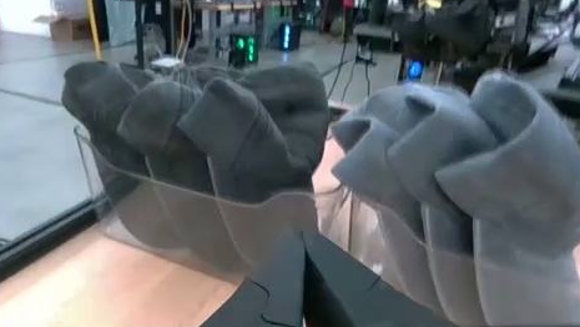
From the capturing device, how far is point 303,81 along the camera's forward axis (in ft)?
1.332

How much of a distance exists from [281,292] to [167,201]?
0.285 m

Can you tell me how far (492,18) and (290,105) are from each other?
300 mm

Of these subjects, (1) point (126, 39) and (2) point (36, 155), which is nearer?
(2) point (36, 155)

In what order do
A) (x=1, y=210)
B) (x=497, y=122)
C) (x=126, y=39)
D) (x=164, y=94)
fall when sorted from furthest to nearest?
(x=126, y=39) > (x=1, y=210) > (x=164, y=94) > (x=497, y=122)

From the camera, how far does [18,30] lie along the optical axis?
538.4 centimetres

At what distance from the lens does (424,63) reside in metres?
0.585

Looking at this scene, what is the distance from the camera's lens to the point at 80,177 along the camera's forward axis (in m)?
2.272

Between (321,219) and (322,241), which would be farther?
(321,219)

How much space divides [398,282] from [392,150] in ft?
0.360

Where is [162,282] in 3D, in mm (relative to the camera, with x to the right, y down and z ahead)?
(-111, 103, 340)

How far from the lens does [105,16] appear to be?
191.83 inches

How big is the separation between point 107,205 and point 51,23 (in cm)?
620.5

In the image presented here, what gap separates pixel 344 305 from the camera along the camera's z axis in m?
0.065

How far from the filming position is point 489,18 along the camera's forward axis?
51.5 centimetres

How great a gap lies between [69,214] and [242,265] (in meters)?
0.190

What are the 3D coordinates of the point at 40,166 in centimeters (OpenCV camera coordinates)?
(-154.3, 1.9, 236.5)

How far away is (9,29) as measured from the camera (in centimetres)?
539.8

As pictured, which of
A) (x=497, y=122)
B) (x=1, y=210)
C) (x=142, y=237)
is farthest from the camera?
(x=1, y=210)

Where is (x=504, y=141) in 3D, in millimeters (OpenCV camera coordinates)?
(132, -13, 262)

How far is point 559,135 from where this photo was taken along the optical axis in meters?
0.236

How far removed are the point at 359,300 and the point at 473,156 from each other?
0.215 meters
